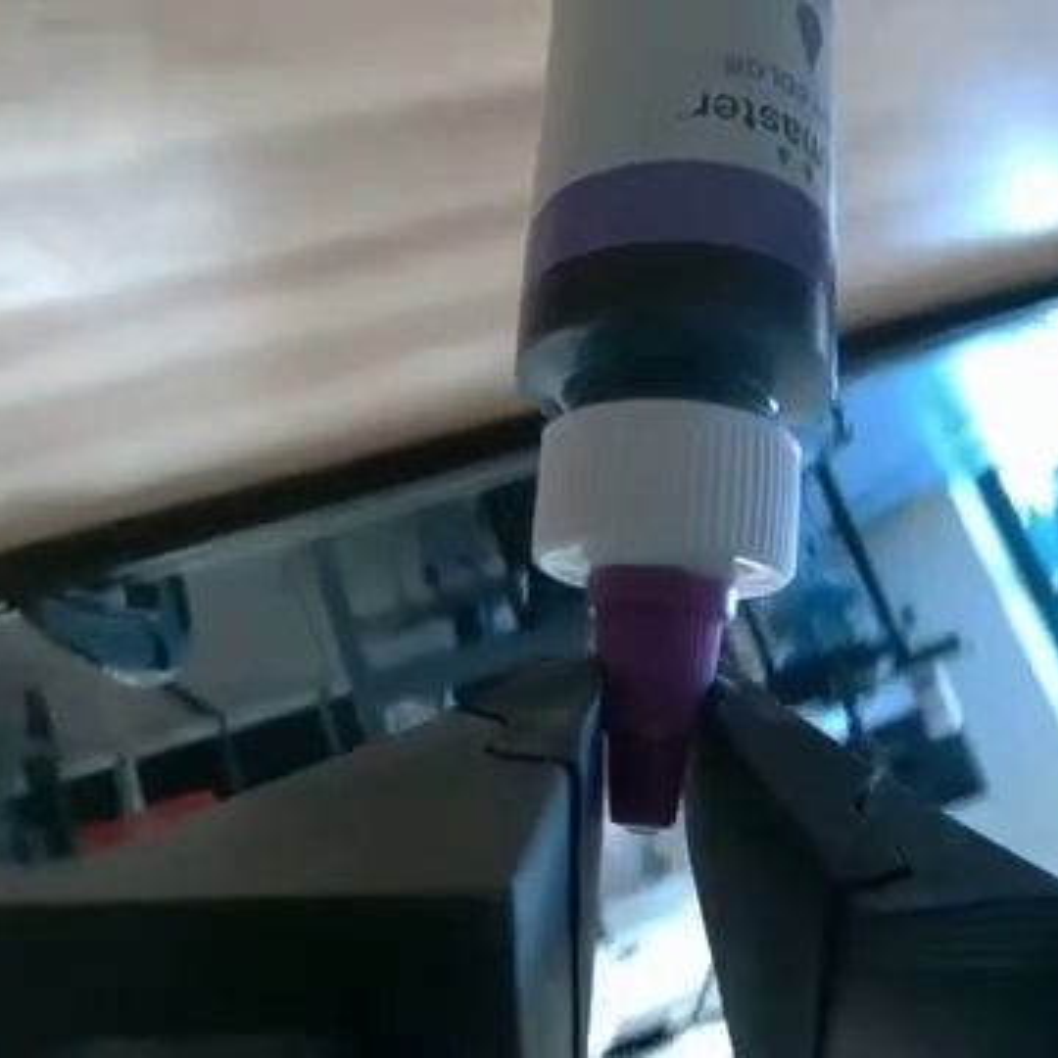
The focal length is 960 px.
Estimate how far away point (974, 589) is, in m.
3.117
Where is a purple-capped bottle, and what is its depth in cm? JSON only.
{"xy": [674, 365], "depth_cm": 9.4}
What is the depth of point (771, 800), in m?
0.071
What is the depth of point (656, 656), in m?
0.093
